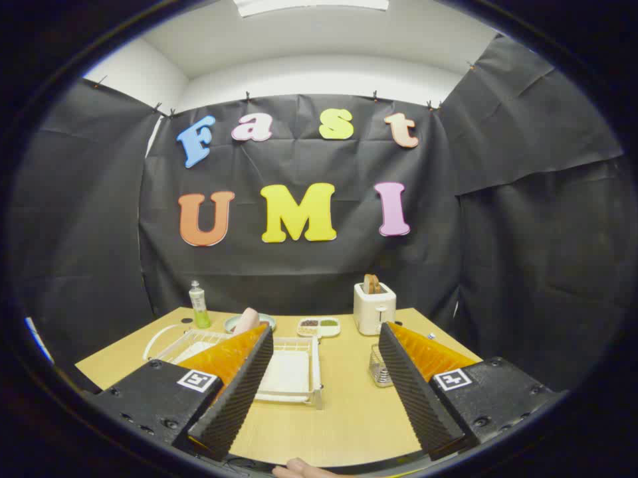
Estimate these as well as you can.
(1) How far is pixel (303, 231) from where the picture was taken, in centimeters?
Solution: Looks like 101.2 cm.
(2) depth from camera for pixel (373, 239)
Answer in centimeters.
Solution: 100.7 cm from the camera.
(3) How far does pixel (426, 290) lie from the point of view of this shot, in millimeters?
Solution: 1001 mm from the camera.
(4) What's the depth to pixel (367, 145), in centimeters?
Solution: Roughly 103.8 cm from the viewpoint.
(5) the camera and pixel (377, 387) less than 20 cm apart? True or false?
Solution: False
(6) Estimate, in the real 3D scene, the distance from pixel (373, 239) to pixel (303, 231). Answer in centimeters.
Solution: About 33.9 cm, straight-line.
